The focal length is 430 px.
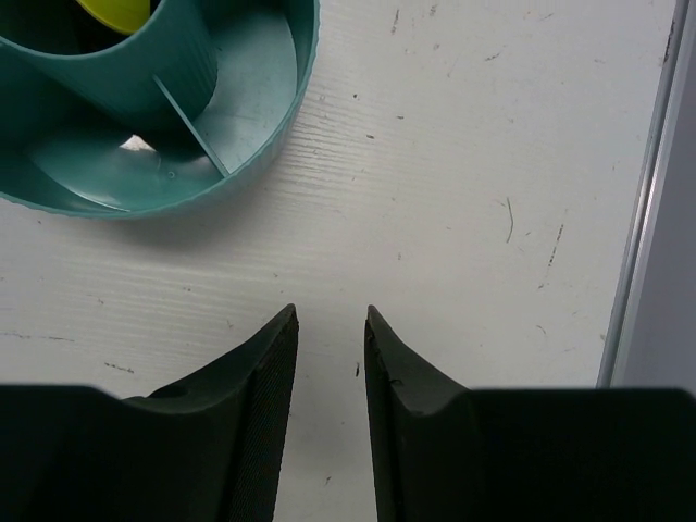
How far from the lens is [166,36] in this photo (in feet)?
0.432

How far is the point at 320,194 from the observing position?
0.250m

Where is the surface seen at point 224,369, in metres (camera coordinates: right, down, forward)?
(-0.026, 0.022, 0.090)

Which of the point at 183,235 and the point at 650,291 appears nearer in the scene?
the point at 183,235

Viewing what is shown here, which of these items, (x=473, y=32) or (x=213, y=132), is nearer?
(x=213, y=132)

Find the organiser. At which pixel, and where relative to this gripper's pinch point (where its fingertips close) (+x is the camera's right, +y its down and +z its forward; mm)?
(256, 103), offset (-40, -100, 66)

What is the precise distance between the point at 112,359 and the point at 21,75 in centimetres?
14.9

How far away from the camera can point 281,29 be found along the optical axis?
0.211 m

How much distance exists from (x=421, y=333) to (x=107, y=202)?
0.624 ft

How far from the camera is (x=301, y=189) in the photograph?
248 mm

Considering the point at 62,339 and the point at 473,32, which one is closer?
the point at 62,339

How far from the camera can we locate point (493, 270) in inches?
10.82

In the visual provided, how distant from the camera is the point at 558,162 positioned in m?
0.277

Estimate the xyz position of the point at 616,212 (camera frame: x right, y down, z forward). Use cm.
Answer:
(18.3, -3.7, 28.8)

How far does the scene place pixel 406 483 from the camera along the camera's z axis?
6.1cm

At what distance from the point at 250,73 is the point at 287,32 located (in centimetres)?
2.8

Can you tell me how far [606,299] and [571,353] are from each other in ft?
0.148

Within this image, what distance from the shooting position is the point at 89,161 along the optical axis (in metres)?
0.203
